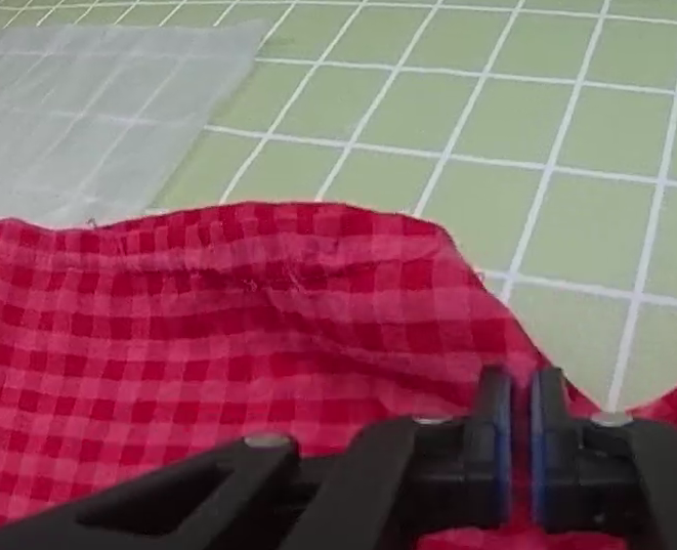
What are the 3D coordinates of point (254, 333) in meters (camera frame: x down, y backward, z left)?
(0.018, -0.236, 0.026)

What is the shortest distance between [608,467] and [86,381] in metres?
0.195

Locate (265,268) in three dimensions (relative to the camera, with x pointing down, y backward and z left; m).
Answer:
(-0.002, -0.226, 0.022)

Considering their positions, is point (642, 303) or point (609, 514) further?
point (642, 303)

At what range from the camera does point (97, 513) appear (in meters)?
0.079

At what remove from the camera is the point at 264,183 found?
0.289 meters

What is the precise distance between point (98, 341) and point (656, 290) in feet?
0.597

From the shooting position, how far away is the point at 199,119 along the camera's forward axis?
1.075 feet

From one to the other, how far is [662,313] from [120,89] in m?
0.279

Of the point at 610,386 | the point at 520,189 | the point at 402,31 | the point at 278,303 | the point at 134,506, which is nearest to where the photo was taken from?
the point at 134,506

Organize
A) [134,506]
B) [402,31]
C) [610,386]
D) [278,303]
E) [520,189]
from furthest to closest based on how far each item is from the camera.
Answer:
1. [402,31]
2. [520,189]
3. [278,303]
4. [610,386]
5. [134,506]

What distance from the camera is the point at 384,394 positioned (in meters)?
0.206

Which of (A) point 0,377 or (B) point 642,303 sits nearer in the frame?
(B) point 642,303

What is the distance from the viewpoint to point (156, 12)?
0.410 metres

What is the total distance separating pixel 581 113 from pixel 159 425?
183mm

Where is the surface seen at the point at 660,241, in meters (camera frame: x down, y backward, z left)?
(-0.009, -0.220, -0.099)

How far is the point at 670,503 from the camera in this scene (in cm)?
7.0

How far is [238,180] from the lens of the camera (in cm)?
29.5

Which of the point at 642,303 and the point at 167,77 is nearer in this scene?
the point at 642,303

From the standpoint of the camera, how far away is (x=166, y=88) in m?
0.353

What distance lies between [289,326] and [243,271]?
0.023 m

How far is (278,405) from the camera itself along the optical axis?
0.706 ft

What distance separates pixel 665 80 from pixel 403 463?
23.2 cm
